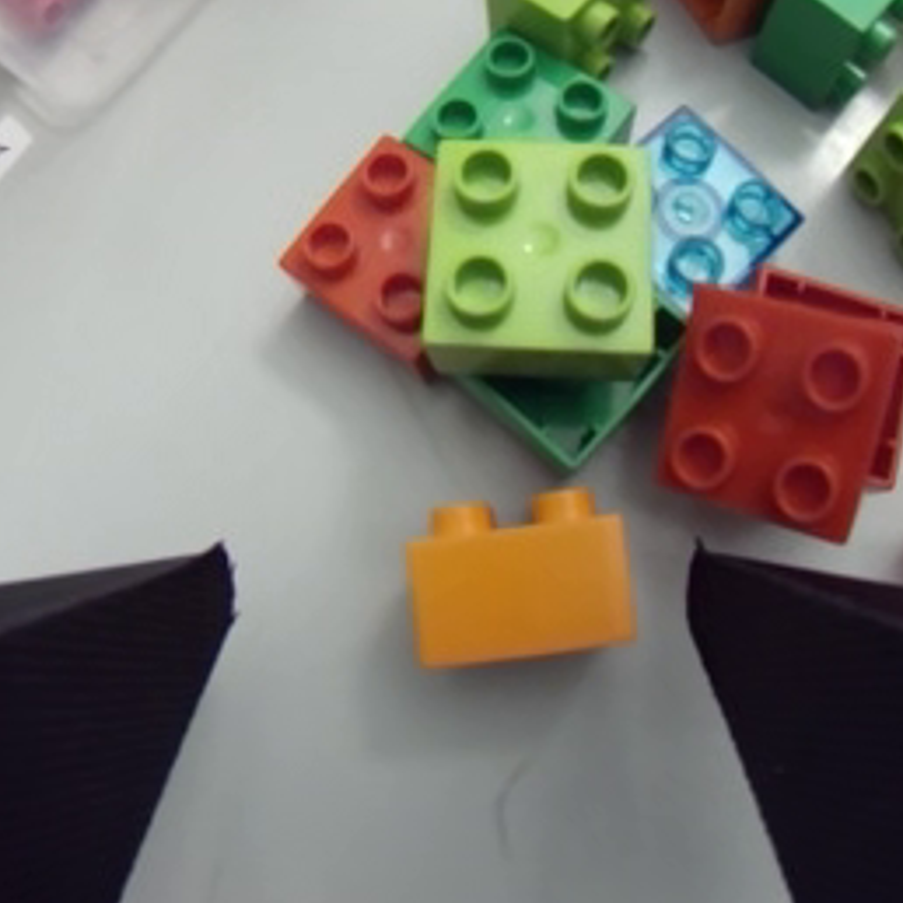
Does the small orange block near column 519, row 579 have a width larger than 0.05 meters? no
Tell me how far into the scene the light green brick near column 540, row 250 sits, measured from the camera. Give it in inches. 4.3
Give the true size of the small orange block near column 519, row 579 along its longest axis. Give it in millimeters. 32
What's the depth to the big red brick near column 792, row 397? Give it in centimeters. 10.4
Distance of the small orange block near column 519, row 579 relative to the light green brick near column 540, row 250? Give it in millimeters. 46
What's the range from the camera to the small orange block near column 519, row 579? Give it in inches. 4.3
